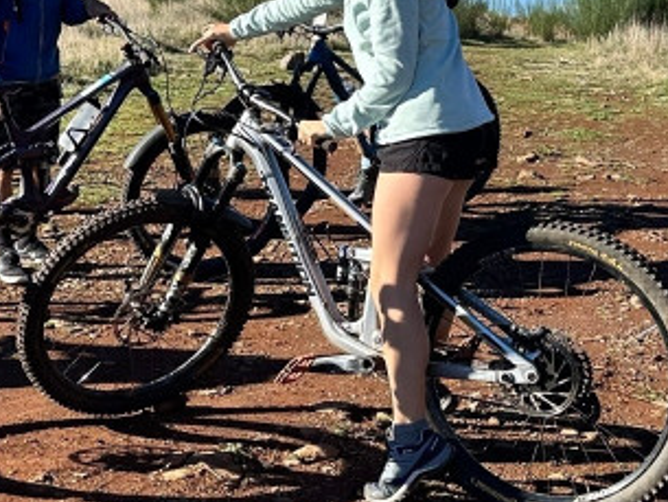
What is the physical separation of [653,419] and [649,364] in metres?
0.55

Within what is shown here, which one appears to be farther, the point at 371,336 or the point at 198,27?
the point at 198,27

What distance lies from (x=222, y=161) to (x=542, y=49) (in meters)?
14.1

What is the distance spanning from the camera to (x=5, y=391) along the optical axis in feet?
15.9

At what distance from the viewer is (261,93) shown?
5496 millimetres

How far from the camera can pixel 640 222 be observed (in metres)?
8.00

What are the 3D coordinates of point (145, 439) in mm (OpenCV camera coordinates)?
(-636, 632, 4463)

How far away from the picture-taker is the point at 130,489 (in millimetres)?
4039

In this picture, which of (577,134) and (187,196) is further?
(577,134)

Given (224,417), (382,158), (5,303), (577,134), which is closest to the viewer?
(382,158)

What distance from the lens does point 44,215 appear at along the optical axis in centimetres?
590

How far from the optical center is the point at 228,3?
67.1ft

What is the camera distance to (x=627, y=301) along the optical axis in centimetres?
432

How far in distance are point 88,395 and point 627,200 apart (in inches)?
195

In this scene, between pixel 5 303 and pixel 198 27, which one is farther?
pixel 198 27

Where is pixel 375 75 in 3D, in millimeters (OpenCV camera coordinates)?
(110, -488, 3726)

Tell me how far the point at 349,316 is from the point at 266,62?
37.1ft

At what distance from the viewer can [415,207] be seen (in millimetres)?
3793

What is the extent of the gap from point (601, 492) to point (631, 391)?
105 centimetres

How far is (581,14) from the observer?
21.6 m

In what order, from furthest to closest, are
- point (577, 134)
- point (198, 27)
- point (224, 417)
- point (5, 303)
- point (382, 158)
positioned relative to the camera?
point (198, 27) → point (577, 134) → point (5, 303) → point (224, 417) → point (382, 158)

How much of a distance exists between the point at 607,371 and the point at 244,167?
152cm

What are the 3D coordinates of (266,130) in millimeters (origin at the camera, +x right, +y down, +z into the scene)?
(-233, -409, 4508)
